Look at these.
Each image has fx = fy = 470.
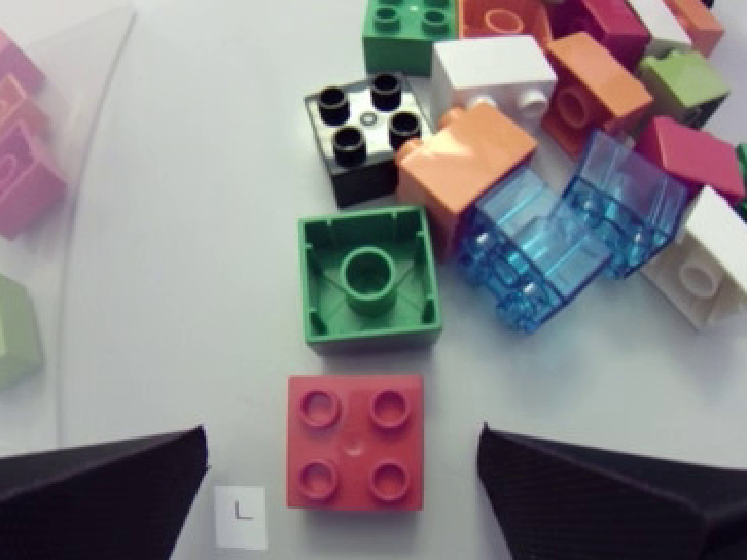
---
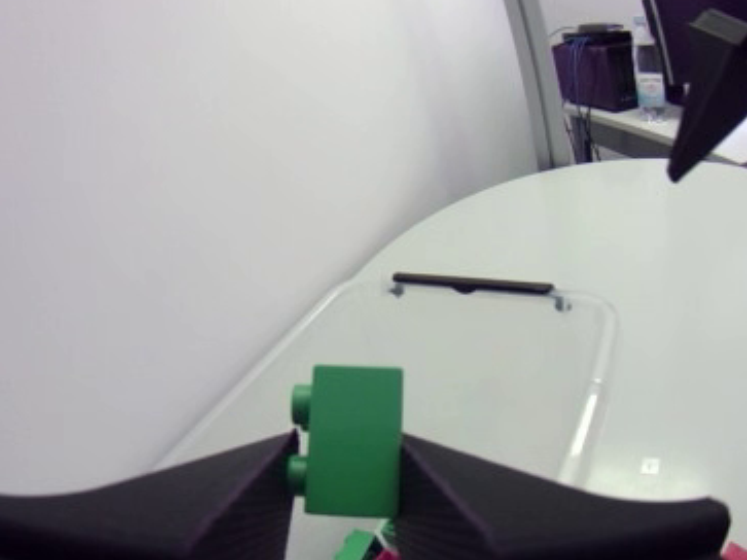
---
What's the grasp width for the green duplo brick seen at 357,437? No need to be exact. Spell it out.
two centimetres
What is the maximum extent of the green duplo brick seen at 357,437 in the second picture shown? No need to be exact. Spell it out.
three centimetres
